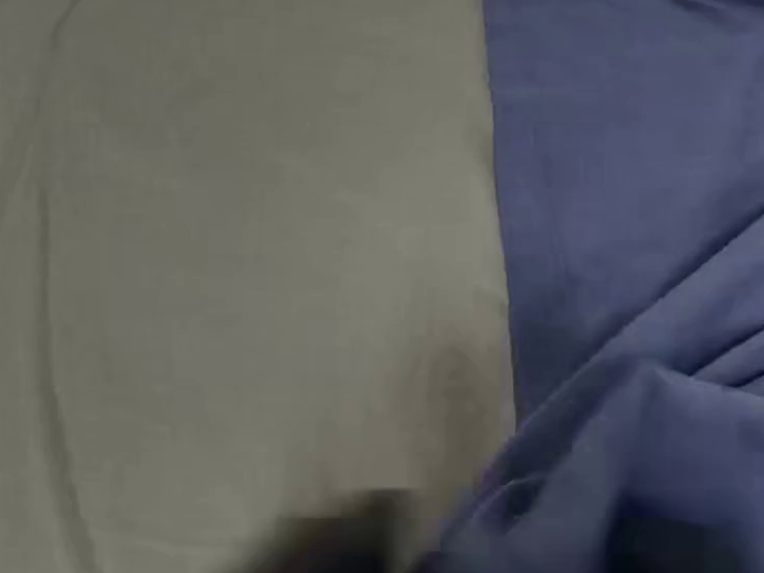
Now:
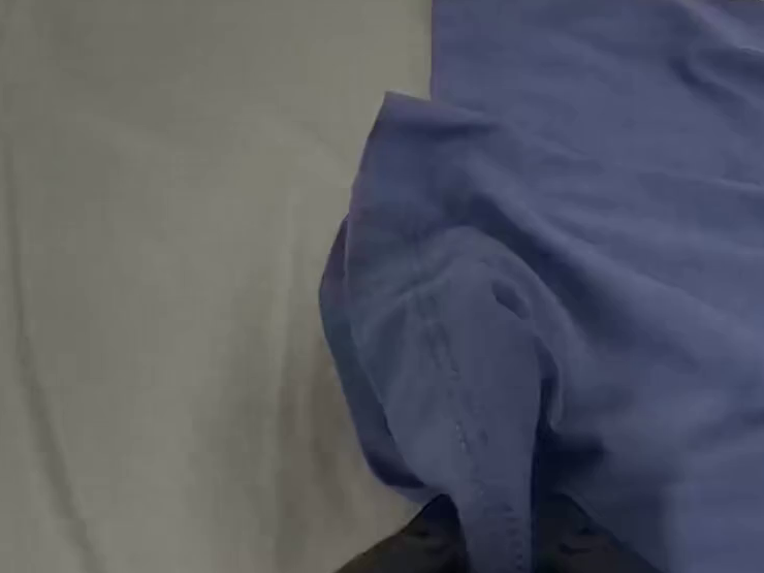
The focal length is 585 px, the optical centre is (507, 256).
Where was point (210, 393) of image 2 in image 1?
[222, 395]
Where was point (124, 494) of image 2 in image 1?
[129, 494]
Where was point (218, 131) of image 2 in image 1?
[243, 159]
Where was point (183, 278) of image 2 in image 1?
[203, 289]
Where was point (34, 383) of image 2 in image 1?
[51, 389]
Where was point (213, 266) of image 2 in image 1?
[232, 277]
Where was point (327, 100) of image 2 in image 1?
[347, 127]
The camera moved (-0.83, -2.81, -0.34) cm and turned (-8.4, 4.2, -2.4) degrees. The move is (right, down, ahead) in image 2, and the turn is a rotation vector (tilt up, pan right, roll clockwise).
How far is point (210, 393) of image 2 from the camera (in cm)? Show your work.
In image 1: (222, 395)
Lens distortion: too large to triangulate
Depth: about 16.7 cm
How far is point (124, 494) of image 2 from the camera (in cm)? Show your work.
In image 1: (129, 494)
Lens distortion: too large to triangulate
Depth: about 14.8 cm
